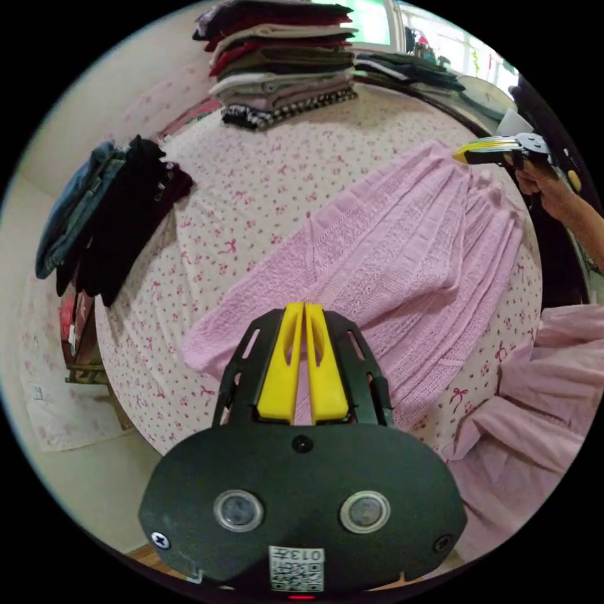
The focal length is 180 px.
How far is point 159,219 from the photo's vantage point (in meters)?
0.32

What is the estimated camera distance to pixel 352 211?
0.752ft

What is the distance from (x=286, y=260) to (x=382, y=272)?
4.89 inches

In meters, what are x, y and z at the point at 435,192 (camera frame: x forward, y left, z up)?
(0.207, -0.216, 0.189)

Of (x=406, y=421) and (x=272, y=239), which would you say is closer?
(x=406, y=421)

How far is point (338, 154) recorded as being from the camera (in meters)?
0.28

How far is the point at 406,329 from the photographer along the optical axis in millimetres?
176

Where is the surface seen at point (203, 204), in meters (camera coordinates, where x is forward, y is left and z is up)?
(0.311, 0.221, 0.224)

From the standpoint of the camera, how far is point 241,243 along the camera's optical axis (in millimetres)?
269

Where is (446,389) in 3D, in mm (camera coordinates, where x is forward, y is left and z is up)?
(179, -192, -110)

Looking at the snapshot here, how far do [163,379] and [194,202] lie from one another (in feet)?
1.26

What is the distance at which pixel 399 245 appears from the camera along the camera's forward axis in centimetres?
19.8

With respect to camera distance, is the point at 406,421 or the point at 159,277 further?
the point at 159,277

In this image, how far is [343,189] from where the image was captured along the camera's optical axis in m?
0.26

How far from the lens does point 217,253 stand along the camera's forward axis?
275 mm

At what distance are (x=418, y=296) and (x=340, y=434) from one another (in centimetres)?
18.2

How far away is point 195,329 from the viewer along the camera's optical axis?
9.42 inches

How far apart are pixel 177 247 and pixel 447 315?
473mm

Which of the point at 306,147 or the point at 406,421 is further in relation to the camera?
the point at 306,147

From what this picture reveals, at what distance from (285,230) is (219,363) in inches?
8.68

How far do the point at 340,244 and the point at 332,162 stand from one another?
0.20m
